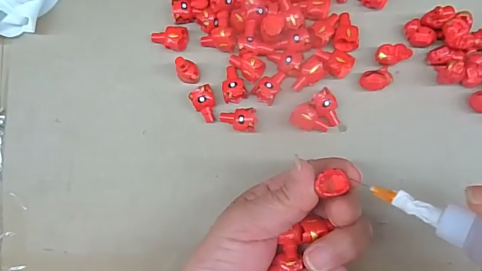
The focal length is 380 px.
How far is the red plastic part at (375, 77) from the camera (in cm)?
25.8
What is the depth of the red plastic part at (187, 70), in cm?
26.7
